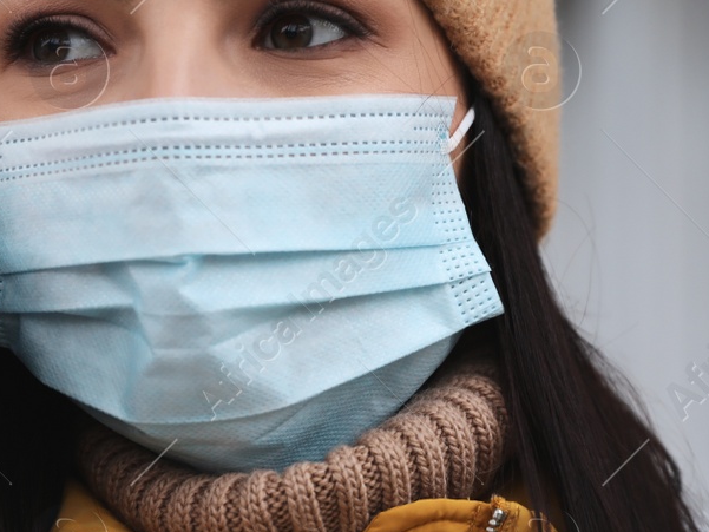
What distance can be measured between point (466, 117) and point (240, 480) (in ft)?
2.10

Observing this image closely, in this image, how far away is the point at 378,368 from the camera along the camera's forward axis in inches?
74.2

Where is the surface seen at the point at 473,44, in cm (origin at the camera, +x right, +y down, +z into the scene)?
(16, -30, 213)

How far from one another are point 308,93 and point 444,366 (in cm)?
38

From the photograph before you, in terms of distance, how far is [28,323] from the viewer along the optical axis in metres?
1.96

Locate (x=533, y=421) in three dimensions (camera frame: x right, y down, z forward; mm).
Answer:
(214, 187, 1897)

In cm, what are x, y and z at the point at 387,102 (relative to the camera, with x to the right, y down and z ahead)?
(4, -21, 199)

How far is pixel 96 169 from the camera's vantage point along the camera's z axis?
1.92 meters

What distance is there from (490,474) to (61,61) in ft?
2.42

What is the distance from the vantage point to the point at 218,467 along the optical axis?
6.06 feet

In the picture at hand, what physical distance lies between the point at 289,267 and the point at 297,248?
3 centimetres

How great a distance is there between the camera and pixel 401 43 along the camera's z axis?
2.05 metres

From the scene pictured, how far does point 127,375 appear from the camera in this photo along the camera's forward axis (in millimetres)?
1852

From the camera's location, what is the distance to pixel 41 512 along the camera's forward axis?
1.90 metres

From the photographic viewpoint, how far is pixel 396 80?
6.66 ft

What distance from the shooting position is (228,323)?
1846 mm

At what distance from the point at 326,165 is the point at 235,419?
0.34m
